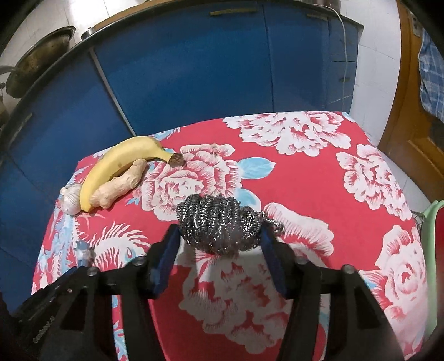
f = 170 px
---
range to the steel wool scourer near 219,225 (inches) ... 4
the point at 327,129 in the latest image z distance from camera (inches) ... 8
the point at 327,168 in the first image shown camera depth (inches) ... 6
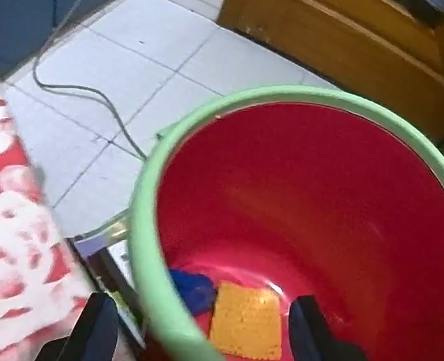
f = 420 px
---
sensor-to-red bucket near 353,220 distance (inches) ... 15
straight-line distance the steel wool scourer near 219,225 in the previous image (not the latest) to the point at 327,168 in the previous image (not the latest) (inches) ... 5
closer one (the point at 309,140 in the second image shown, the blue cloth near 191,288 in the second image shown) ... point at 309,140 in the second image shown
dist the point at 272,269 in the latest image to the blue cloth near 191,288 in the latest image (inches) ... 4
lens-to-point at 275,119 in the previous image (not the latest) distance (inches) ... 9
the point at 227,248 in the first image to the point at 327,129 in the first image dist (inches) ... 8
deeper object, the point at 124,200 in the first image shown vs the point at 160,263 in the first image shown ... point at 124,200 in the first image shown
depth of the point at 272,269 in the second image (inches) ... 18
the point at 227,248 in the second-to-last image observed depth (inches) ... 4
